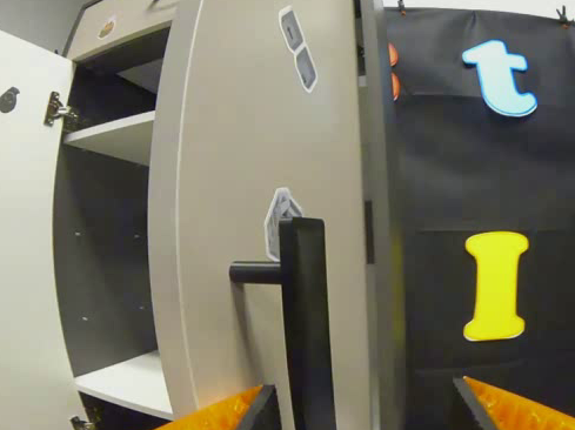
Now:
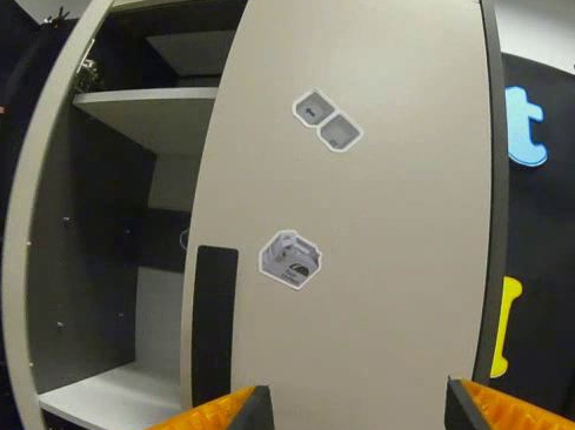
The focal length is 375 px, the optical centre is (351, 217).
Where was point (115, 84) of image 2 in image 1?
[97, 118]
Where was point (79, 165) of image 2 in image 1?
[80, 189]
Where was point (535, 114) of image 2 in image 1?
[518, 64]
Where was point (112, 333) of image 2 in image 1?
[132, 323]
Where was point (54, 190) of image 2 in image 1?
[62, 213]
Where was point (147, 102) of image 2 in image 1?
[114, 132]
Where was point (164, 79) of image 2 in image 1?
[142, 104]
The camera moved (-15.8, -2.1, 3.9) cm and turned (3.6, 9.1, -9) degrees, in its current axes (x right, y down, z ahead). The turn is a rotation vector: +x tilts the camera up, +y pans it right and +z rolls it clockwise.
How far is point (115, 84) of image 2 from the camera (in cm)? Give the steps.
In image 1: (97, 118)
Lens distortion: too large to triangulate
Depth ≈ 43.6 cm
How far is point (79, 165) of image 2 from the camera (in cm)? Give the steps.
In image 1: (80, 189)
Lens distortion: too large to triangulate
Depth ≈ 40.1 cm
